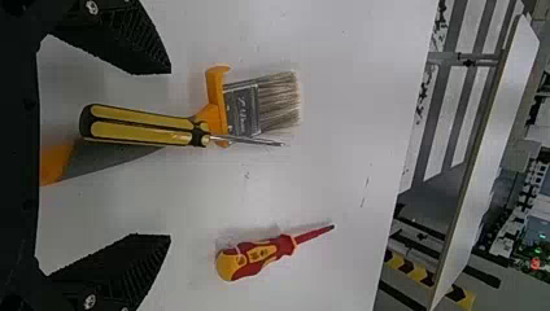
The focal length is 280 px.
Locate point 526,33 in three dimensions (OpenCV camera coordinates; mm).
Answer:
(903, -438, 1006)

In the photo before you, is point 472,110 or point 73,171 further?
point 472,110

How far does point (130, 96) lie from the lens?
0.19 metres

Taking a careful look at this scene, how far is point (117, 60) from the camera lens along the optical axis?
0.18 m

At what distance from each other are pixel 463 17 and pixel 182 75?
10.484 ft

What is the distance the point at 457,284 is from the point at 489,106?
183.3cm

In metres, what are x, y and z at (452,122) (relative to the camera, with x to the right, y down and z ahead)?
(1.997, -0.360, 3.152)

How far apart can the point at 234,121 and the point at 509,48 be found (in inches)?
43.65

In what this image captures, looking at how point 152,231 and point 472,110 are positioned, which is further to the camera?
point 472,110

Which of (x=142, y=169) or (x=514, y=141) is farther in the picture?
(x=514, y=141)

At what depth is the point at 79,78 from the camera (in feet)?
0.55

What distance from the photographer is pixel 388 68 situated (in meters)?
0.41

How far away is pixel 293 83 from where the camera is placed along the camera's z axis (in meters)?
0.27

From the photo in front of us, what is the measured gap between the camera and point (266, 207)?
31.0cm

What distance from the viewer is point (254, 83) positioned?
0.24 metres

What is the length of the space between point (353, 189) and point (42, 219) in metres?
0.37

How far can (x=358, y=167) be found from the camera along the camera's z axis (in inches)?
16.74
